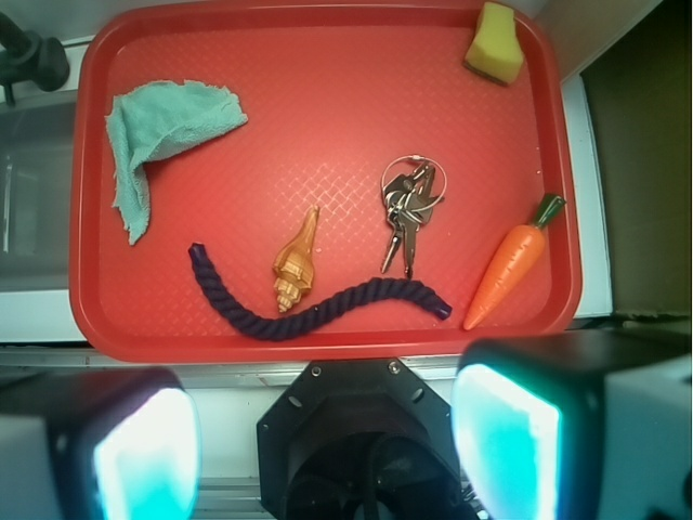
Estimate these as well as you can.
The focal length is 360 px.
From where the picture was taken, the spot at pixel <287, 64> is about 0.294 m away.
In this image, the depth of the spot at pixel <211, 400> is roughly 0.276 m.
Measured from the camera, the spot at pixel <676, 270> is 0.239 m away.
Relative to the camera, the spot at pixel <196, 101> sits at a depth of 0.283 m.
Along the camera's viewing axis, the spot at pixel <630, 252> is 0.279 m out.
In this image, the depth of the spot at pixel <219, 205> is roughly 0.284 m.
